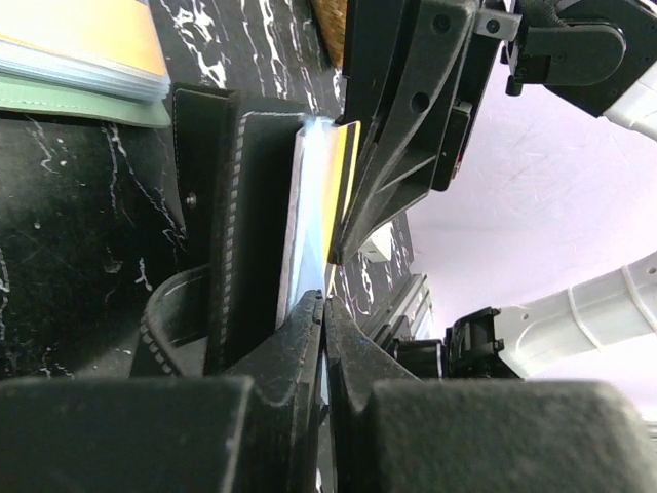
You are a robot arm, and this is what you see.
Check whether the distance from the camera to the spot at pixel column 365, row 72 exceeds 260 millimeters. No.
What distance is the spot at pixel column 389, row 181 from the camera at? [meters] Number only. 0.221
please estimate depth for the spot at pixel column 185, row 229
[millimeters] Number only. 240
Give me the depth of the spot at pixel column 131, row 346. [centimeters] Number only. 19.8
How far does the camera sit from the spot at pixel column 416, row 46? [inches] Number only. 7.7
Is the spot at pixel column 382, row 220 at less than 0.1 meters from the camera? No.
